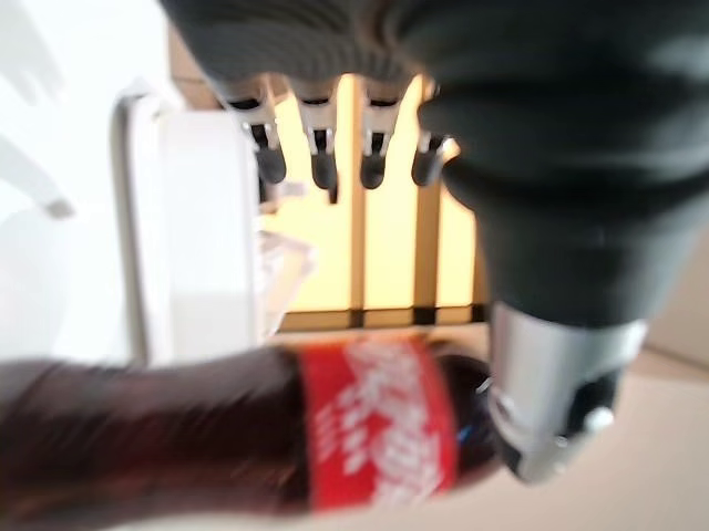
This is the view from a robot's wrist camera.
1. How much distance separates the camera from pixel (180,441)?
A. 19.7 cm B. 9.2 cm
B. 9.2 cm
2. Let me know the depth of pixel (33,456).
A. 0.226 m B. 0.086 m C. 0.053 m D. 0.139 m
B. 0.086 m
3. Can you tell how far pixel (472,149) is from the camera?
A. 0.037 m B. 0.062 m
B. 0.062 m
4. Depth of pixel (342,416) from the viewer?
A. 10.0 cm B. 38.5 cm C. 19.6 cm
A. 10.0 cm
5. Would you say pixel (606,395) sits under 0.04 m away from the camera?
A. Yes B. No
B. No
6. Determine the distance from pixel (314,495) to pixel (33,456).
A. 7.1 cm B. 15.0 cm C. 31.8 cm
A. 7.1 cm
